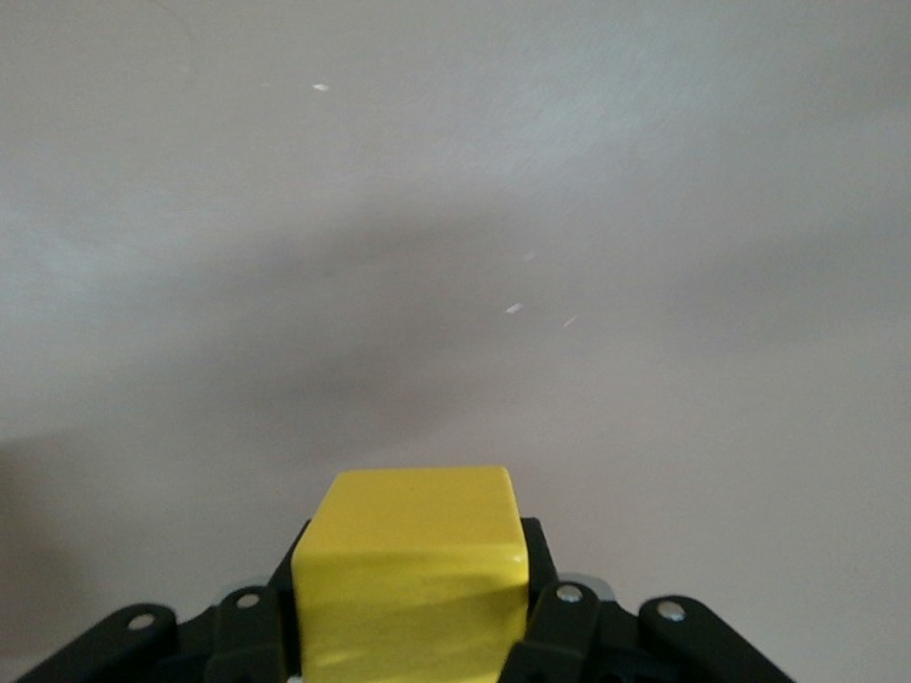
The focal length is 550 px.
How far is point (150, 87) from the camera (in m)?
0.316
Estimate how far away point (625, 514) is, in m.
0.381
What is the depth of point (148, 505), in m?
0.397
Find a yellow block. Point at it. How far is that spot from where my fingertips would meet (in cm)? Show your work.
Where the fingertips would meet: pixel (422, 544), depth ≈ 16.4 cm
Yellow block: pixel (409, 561), depth ≈ 11.3 cm
Forward = object depth − fingertip depth = 11.3 − 16.4 = -5.1 cm
Right of the fingertips ≈ 0.1 cm
Down from the fingertips ≈ -1.5 cm
Total distance = √(forward² + right² + down²) = √((-5.1)² + 0.1² + (-1.5)²) = 5.3 cm
